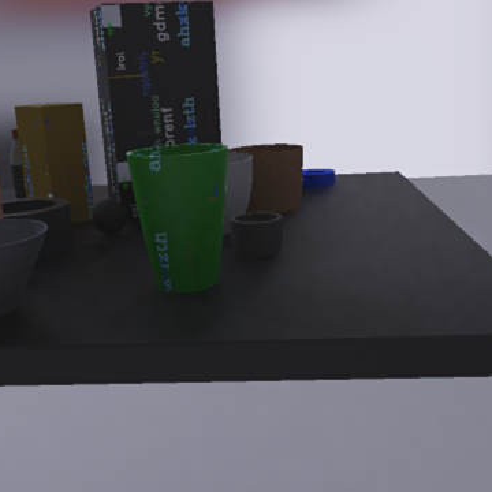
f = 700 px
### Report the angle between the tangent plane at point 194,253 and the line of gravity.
Roughly 9°.

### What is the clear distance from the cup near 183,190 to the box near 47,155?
Roughly 0.278 m.

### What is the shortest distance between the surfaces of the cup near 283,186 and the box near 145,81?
Roughly 0.010 m.

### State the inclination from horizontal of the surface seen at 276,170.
Roughly 87°.

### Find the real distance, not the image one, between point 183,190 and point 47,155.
Roughly 0.356 m.

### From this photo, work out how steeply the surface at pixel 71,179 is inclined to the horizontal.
Roughly 90°.

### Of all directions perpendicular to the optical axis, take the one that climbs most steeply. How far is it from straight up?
Roughly 14°.

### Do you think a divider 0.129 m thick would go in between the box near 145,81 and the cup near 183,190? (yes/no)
Yes.

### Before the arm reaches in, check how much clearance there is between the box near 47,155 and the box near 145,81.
Roughly 0.031 m.

